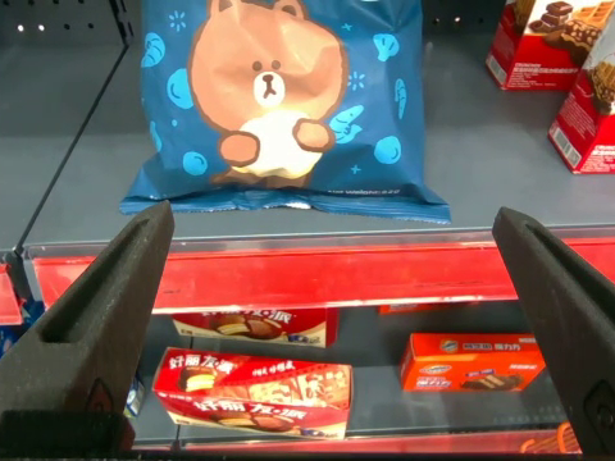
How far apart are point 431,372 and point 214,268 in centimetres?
41.9

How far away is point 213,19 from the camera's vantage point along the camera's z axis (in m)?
0.216

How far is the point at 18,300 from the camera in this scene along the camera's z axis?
264 millimetres

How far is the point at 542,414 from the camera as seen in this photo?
0.593 meters

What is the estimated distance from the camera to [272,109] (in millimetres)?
234

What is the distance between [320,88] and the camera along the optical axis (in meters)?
0.232

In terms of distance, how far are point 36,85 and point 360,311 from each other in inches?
20.93

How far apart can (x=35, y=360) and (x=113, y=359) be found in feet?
0.047

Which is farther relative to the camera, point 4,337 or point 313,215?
point 4,337

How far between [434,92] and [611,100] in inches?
5.70

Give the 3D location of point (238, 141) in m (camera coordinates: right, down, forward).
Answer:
(-0.039, -0.051, 0.240)

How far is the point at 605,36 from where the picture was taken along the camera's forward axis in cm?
26.1

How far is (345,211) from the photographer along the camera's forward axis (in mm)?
274

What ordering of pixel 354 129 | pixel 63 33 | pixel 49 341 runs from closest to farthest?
1. pixel 49 341
2. pixel 354 129
3. pixel 63 33

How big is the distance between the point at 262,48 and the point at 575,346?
0.198 metres

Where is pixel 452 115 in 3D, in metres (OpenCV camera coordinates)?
(0.122, -0.096, 0.349)

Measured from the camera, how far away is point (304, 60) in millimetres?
226

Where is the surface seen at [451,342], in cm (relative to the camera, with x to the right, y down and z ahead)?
(19.4, 15.1, 56.1)

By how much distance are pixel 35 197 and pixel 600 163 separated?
39.2cm

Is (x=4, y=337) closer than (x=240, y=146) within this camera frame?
No

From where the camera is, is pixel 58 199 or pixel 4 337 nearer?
pixel 58 199

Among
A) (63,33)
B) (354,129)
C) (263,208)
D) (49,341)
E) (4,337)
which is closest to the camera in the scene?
(49,341)

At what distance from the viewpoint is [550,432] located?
578 millimetres
